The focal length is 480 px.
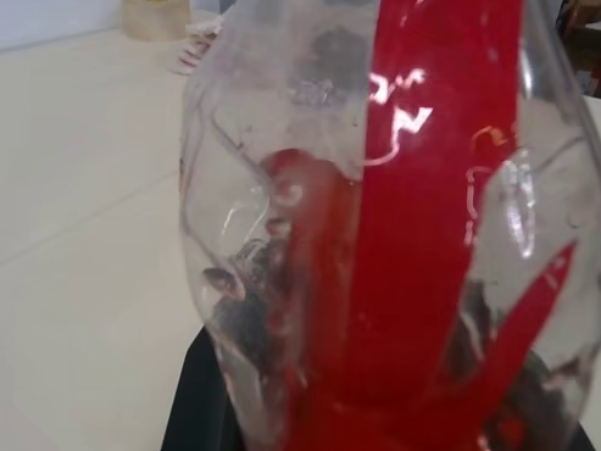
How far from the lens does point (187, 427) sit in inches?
2.54

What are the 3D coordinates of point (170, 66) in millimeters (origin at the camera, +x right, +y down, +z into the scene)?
(-163, -200, 594)

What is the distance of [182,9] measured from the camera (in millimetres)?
686

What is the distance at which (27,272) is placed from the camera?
280 mm

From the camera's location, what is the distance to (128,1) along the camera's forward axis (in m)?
0.680

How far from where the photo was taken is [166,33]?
0.683 metres

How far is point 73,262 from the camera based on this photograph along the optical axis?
28.9 cm

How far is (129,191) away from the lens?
354 mm

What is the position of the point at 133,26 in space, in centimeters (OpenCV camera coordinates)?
(-24.2, -28.9, 68.2)

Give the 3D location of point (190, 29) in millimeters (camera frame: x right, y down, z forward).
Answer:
(-150, -269, 647)

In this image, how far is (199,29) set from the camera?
62.8 cm

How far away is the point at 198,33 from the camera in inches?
24.84
